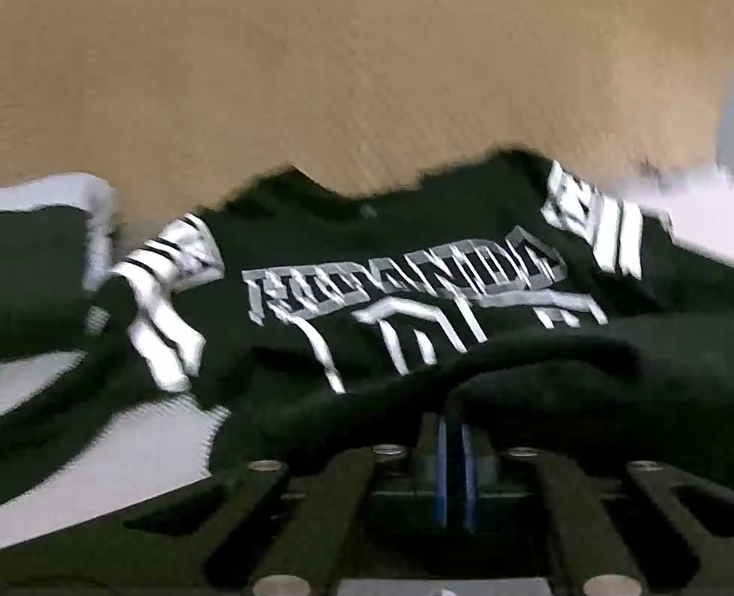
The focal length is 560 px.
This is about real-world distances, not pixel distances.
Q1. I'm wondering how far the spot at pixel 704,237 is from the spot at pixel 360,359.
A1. Approximately 422 millimetres

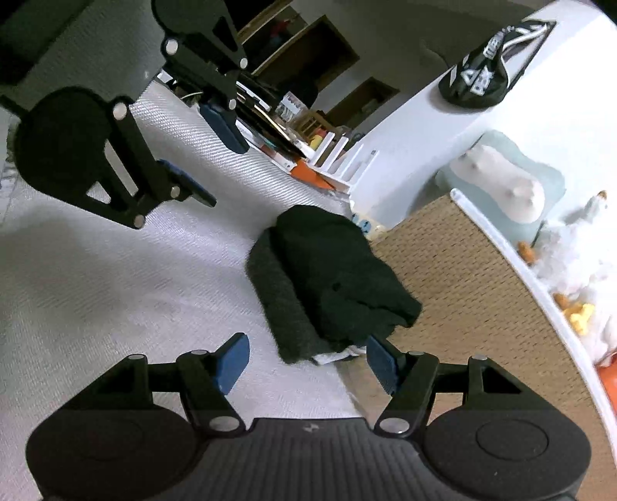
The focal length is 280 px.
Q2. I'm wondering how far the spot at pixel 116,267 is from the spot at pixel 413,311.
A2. Approximately 449 millimetres

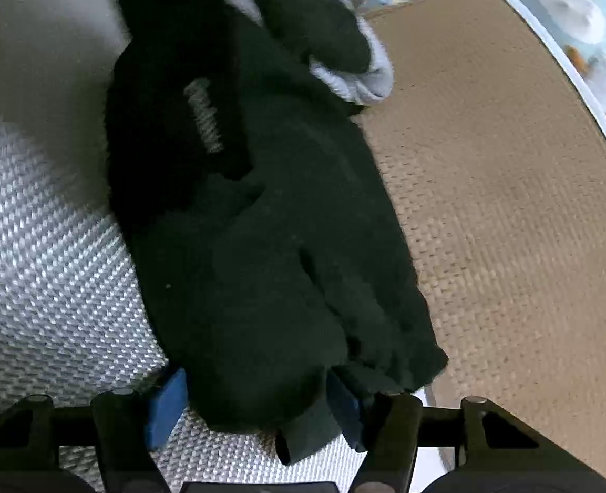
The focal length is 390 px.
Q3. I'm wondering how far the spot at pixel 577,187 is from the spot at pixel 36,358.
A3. Approximately 588 millimetres

